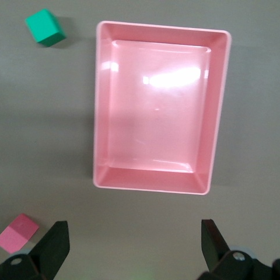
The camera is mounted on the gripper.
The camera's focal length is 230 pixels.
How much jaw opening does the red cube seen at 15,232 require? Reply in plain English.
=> To grasp the red cube seen at 15,232, the gripper must open about 6 centimetres.
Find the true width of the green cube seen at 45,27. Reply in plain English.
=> Width-wise, the green cube seen at 45,27 comes in at 6 centimetres.
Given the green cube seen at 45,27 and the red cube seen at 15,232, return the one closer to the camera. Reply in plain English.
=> Looking at the green cube seen at 45,27 and the red cube seen at 15,232, the camera sits closer to the green cube.
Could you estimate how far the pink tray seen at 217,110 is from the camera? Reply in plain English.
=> The distance from the camera to the pink tray seen at 217,110 comes out to 44 centimetres.
